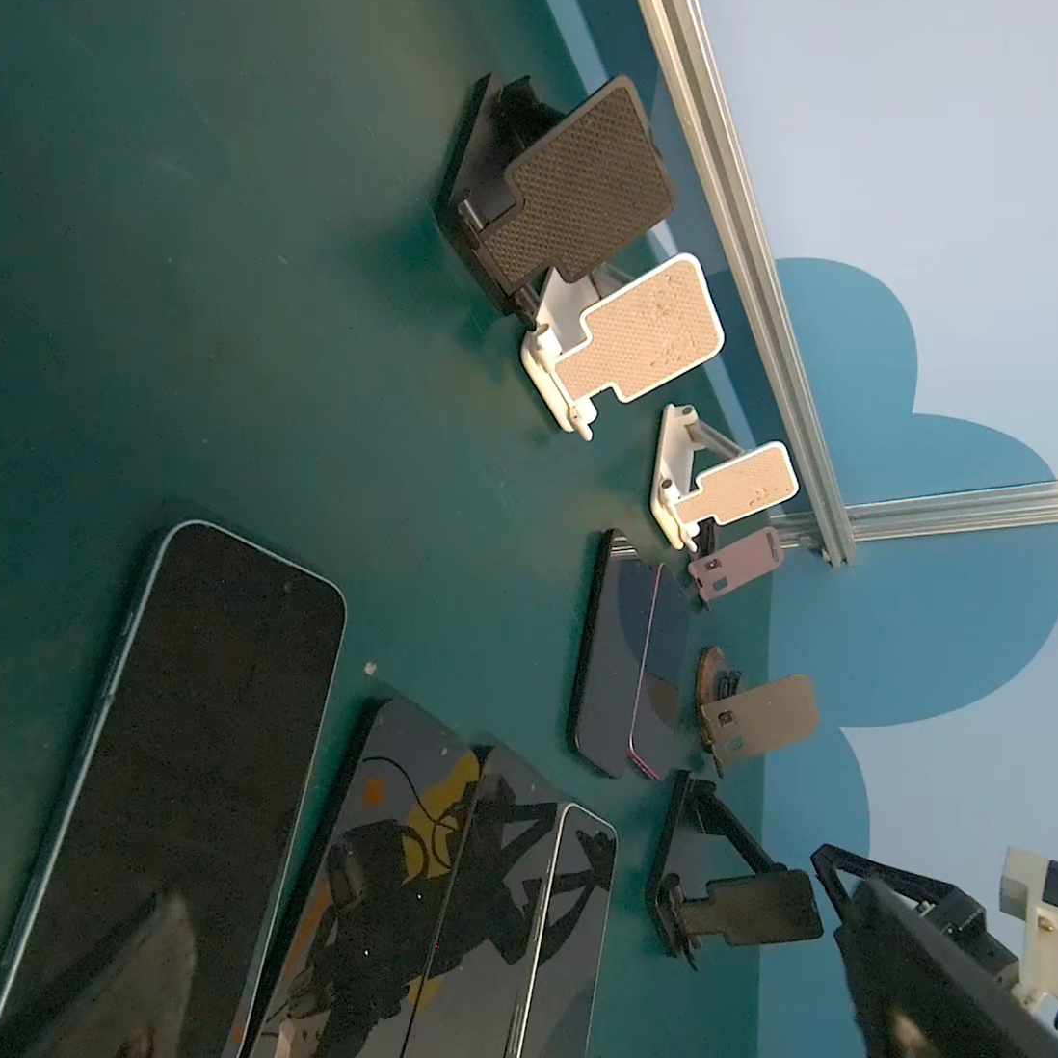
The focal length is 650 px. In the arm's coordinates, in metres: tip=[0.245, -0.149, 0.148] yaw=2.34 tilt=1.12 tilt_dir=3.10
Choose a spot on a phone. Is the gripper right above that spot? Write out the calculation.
Phone: at (188, 779)
Where the gripper would land: (78, 808)
Offset right in the picture ~ 0.029 m
Offset up in the picture ~ 0.003 m
Picture right, in the arm's axes = (cos(yaw), sin(yaw)) = (cos(2.34), sin(2.34)) = (-0.696, 0.718)
Picture up, in the arm's axes = (-sin(yaw), cos(yaw)) = (-0.718, -0.696)
Move = offset right * picture right + offset up * picture up = 0.029 * (-0.696, 0.718) + 0.003 * (-0.718, -0.696) = (-0.022, 0.019) m
Target = tip + move = (0.245, -0.149) + (-0.022, 0.019) = (0.223, -0.130) m
Distance to move = sqrt((-0.022)**2 + 0.019**2) = 0.029 m
Lined up (within 0.02 m)? 0.029 >= 0.02, so no
